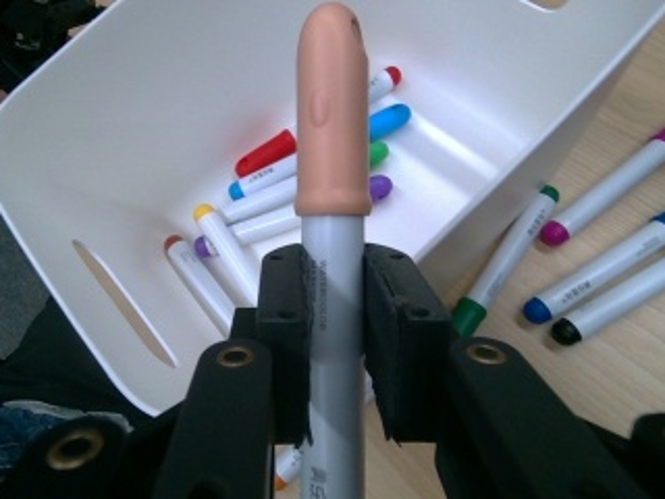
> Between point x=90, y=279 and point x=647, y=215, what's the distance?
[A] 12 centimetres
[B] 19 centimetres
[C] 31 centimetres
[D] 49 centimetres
C
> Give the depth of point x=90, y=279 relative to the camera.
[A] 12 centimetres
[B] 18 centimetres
B
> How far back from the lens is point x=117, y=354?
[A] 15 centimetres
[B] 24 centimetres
A
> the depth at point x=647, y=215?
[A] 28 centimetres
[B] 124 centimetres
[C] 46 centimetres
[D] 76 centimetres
A
